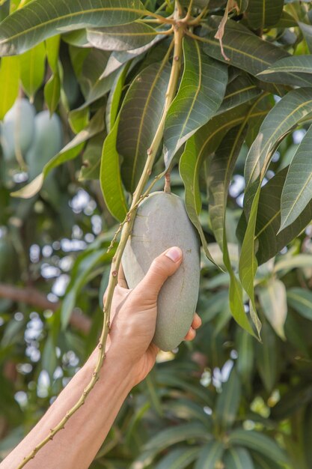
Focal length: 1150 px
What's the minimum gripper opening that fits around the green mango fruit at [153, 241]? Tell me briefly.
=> Around 73 millimetres across.
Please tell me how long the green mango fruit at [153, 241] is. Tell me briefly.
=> Roughly 151 millimetres at its longest.
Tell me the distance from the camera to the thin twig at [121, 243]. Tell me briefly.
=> 1102 millimetres, roughly.
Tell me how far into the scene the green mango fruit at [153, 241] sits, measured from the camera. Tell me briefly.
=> 1114 millimetres from the camera.
